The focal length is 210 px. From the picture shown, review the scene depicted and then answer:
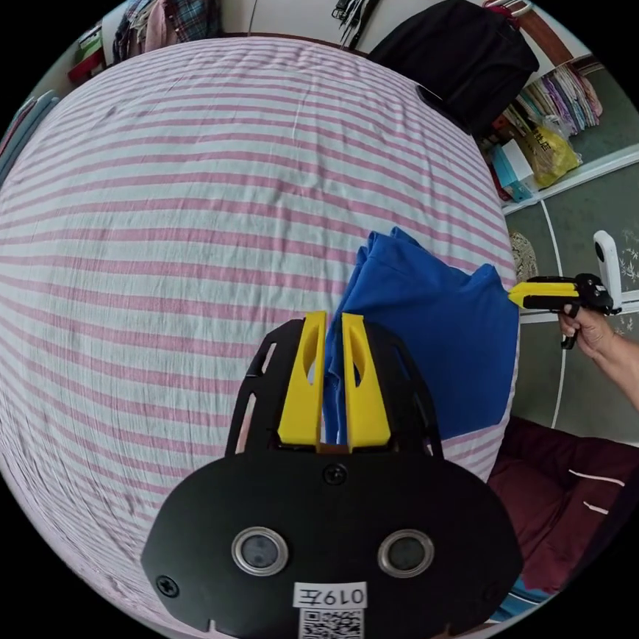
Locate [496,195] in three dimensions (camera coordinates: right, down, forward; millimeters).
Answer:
(457, -320, 351)

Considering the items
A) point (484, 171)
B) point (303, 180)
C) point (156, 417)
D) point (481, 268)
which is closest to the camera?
point (156, 417)

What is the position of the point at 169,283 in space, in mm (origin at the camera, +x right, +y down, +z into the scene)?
(-164, -38, 189)

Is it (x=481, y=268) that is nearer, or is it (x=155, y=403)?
(x=155, y=403)

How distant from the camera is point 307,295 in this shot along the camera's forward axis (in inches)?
8.95

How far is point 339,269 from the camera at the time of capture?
23.7 cm

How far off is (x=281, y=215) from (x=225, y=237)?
0.227ft

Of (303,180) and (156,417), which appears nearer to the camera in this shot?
(156,417)

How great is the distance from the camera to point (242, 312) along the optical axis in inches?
8.22

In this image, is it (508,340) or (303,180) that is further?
(508,340)

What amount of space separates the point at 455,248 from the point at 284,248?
11.24 inches

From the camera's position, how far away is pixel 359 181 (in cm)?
24.9

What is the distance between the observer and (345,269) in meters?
0.239

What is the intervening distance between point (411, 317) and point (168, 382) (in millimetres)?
288

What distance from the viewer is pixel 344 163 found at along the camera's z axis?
0.243 meters

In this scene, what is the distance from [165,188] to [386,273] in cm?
29.4

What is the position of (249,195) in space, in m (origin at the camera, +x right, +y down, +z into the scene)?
(-0.084, -0.146, 0.211)

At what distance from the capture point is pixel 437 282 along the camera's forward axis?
24.4 cm

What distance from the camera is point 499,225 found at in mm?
334

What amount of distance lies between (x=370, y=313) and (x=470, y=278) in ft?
0.653

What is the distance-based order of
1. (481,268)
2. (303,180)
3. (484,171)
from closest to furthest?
(303,180)
(481,268)
(484,171)

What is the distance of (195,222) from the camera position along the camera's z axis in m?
0.196
